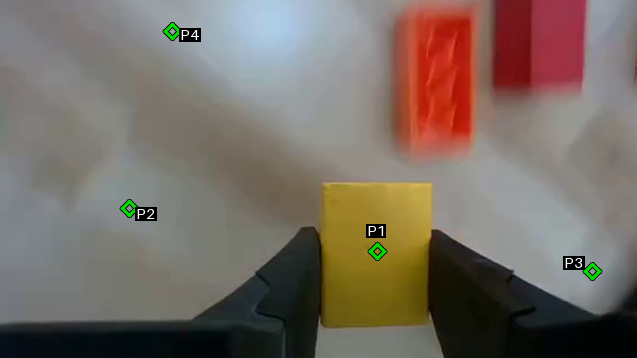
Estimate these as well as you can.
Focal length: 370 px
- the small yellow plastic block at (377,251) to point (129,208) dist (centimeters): 13
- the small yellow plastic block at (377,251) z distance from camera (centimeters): 10
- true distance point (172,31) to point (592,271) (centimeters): 28
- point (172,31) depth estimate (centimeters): 17
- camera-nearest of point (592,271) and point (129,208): point (129,208)
